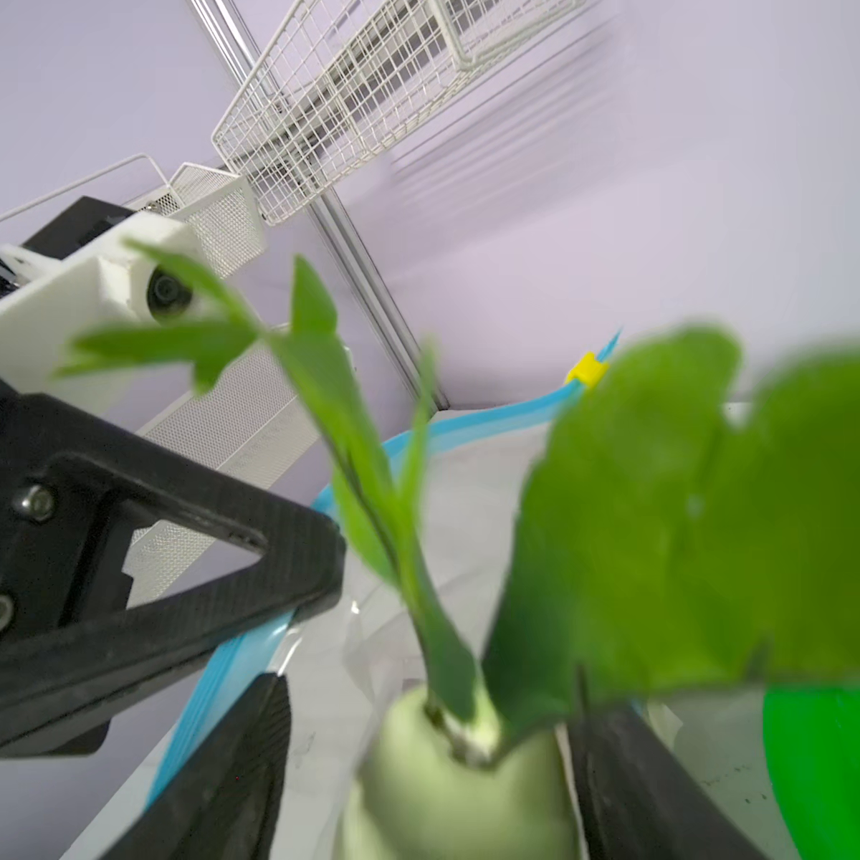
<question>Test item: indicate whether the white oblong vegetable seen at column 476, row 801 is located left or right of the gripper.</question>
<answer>Right</answer>
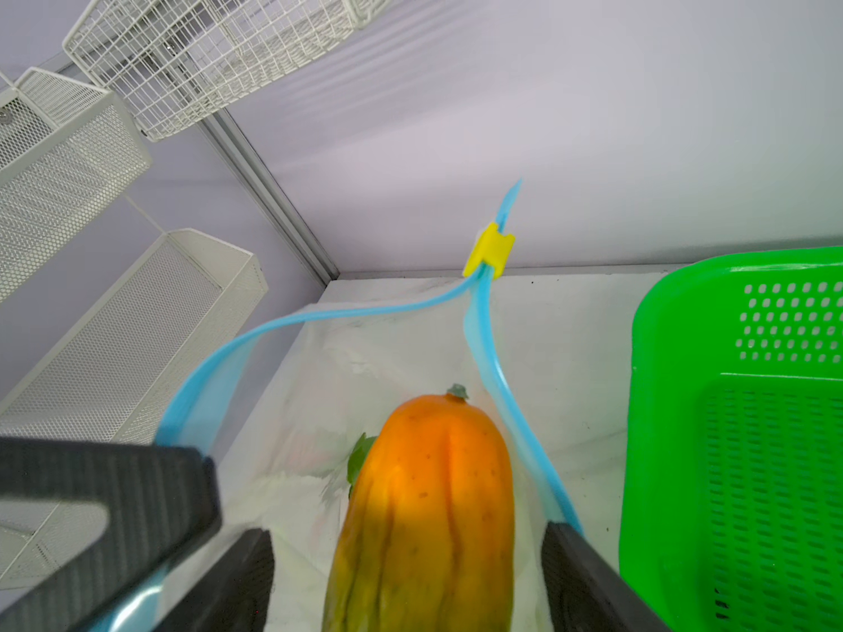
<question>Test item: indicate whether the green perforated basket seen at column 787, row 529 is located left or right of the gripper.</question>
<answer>Right</answer>
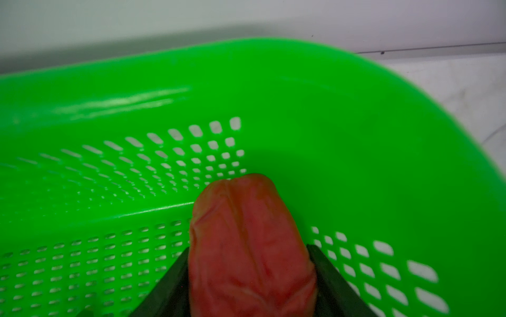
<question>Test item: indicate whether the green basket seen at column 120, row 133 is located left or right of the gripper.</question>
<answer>Left</answer>
